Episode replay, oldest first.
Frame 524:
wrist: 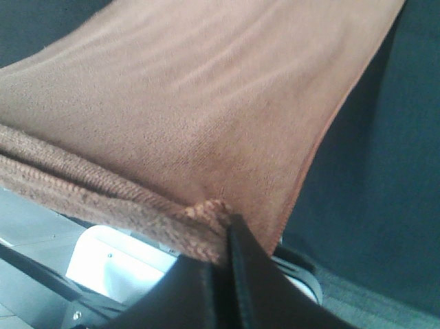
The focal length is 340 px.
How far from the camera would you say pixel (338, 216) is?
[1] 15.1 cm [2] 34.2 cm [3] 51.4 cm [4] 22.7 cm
[2] 34.2 cm
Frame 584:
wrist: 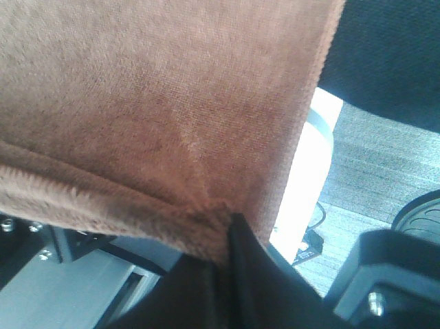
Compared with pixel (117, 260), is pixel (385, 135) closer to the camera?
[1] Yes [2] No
[2] No
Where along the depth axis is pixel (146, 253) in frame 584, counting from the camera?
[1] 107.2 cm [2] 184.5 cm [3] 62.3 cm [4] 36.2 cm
[4] 36.2 cm
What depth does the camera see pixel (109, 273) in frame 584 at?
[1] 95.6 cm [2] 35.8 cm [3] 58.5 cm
[2] 35.8 cm
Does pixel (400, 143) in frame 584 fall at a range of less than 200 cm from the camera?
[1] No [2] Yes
[2] Yes
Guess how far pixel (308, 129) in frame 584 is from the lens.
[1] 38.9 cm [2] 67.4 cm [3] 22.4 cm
[1] 38.9 cm
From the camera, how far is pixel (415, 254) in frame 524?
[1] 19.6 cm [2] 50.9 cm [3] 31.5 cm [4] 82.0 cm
[3] 31.5 cm
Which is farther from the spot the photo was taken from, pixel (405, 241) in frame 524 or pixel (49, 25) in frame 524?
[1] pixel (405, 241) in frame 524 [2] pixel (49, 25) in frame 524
[2] pixel (49, 25) in frame 524
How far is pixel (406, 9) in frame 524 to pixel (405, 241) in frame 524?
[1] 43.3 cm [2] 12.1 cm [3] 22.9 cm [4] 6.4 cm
[3] 22.9 cm
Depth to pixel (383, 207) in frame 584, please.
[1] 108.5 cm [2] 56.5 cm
[1] 108.5 cm
